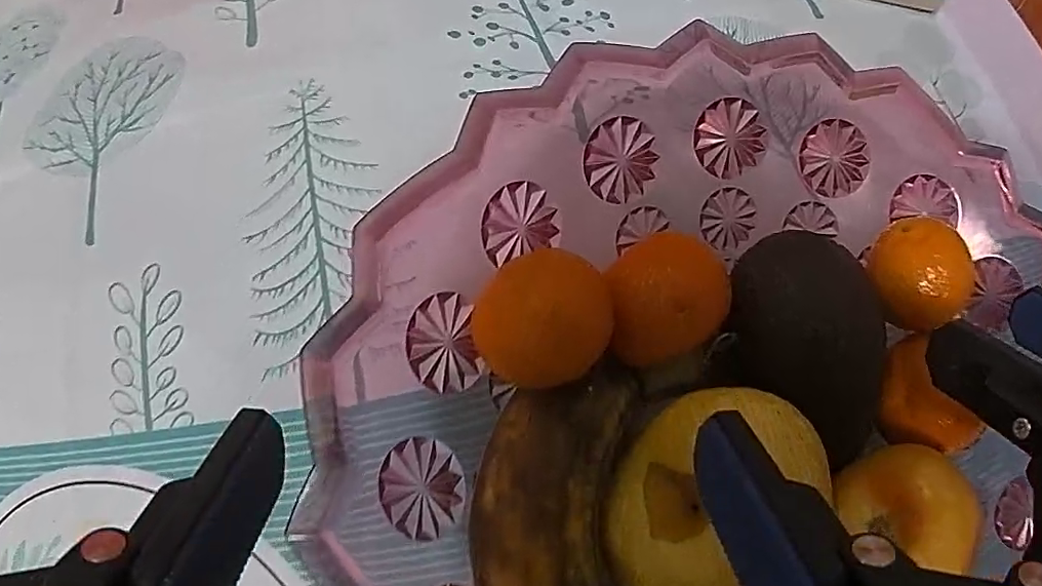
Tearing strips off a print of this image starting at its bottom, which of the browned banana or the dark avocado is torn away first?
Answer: The browned banana
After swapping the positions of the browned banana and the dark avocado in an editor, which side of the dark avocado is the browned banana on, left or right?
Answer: Right
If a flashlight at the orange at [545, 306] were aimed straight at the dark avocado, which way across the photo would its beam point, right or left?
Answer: Right
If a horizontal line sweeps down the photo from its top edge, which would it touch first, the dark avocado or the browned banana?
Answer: The dark avocado
